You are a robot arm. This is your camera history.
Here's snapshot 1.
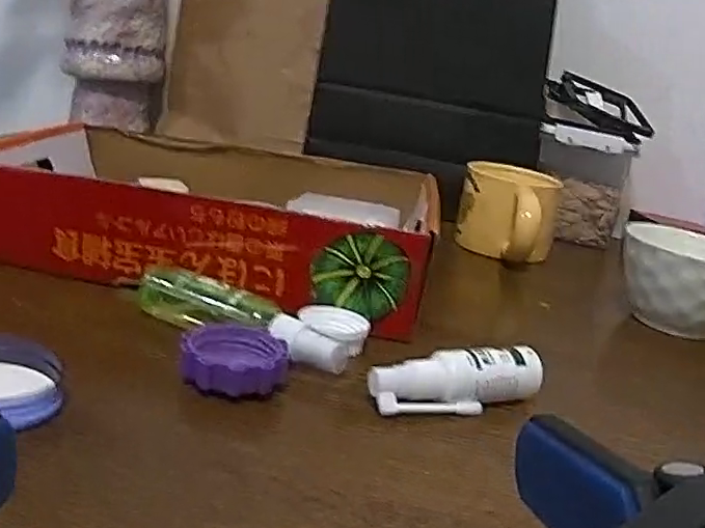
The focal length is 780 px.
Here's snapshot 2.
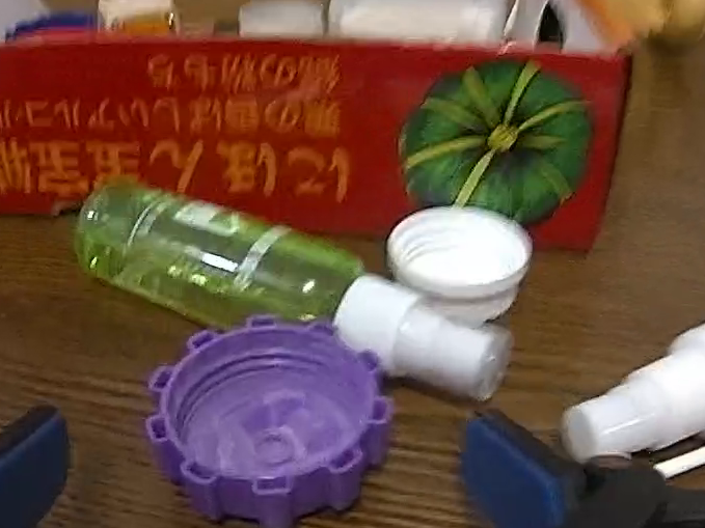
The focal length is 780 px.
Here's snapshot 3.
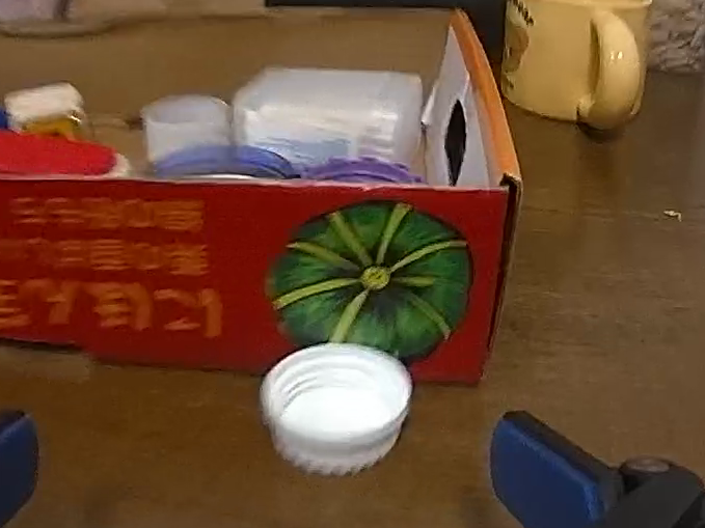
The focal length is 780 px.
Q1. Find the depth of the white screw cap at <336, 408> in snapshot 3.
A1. 21 centimetres.

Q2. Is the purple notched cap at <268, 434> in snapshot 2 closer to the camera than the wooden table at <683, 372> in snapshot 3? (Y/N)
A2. Y.

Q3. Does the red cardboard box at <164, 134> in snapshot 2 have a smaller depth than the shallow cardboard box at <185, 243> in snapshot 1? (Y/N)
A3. Y.

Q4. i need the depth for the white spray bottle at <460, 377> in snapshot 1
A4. 37 centimetres.

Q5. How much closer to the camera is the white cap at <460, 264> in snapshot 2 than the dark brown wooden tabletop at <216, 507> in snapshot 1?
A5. 7 centimetres.

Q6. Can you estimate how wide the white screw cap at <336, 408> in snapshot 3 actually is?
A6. 4 centimetres.

